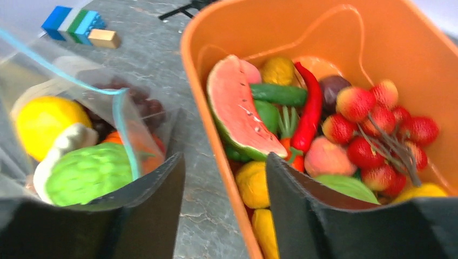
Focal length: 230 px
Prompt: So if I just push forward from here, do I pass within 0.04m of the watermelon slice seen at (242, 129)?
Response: no

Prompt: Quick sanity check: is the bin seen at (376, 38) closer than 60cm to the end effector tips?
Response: yes

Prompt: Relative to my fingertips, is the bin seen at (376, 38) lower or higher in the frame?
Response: higher

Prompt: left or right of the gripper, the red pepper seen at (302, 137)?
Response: right

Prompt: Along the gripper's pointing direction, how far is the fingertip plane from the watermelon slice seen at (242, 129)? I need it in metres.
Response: 0.098

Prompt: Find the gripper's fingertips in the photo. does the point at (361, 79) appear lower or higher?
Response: higher

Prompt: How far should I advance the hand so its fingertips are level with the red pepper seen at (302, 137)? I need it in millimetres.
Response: 99

